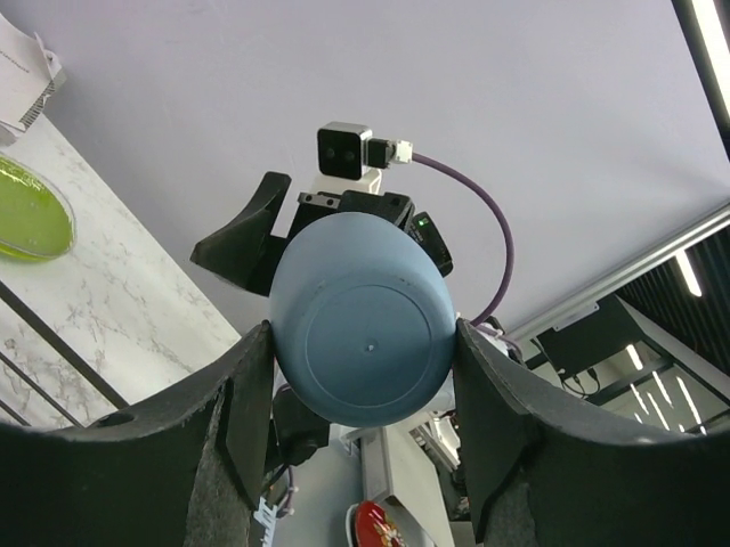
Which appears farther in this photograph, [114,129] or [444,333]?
[114,129]

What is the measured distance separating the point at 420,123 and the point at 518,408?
755mm

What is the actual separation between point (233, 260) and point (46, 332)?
6.33 inches

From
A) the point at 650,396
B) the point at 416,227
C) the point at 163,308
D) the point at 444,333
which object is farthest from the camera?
the point at 650,396

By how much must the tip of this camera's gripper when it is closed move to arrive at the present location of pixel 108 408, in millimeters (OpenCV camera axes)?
(-287, 128, 338)

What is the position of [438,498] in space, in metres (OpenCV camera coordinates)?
(0.158, 0.527, 1.048)

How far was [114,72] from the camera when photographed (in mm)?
725

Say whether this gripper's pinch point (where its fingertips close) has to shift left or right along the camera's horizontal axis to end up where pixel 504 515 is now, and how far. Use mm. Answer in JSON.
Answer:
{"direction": "right", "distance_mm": 27}

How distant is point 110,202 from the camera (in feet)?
2.304

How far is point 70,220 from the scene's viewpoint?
0.570 meters

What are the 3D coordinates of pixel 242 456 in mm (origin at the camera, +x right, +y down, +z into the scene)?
(-28, 39, 97)

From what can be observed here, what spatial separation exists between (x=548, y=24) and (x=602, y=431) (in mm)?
833

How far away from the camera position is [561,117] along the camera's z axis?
2.557 feet

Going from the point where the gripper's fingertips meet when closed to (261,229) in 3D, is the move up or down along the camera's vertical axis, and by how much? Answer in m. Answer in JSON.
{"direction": "up", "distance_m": 0.054}

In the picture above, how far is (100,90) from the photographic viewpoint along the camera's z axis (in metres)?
0.733

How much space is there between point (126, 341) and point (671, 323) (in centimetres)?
496.7

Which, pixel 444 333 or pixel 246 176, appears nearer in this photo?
pixel 444 333

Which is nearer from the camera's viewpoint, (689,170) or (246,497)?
(246,497)

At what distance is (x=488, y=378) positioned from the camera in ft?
0.310

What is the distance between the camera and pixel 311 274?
12.8 centimetres

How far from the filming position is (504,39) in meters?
0.731

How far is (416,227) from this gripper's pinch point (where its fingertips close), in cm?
27.2

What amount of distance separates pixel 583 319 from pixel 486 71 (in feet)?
1.982

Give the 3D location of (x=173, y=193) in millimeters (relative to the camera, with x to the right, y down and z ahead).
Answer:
(-353, -146, 795)

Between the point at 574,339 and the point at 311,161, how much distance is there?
712 millimetres

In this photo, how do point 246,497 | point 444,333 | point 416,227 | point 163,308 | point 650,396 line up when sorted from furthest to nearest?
point 650,396, point 163,308, point 416,227, point 444,333, point 246,497

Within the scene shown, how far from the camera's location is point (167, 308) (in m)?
0.680
